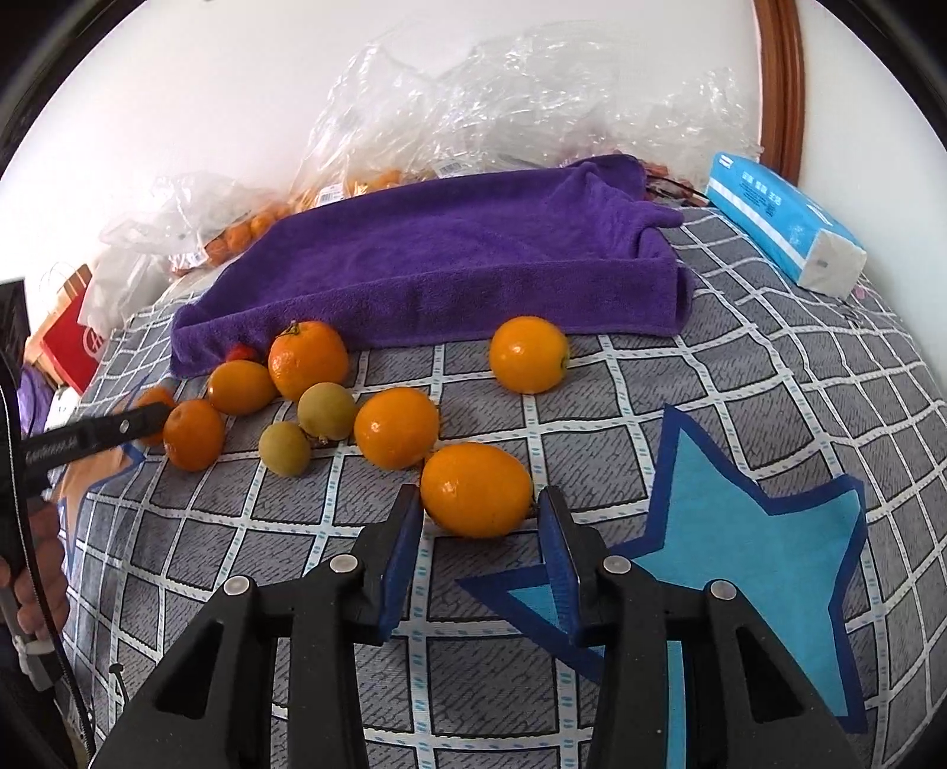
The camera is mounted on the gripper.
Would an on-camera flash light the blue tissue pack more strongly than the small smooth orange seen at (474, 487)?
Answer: No
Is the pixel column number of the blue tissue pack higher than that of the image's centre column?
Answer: Yes
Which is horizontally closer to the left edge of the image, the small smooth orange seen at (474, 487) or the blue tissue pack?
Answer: The small smooth orange
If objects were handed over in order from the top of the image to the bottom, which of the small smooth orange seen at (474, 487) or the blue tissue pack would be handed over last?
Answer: The small smooth orange
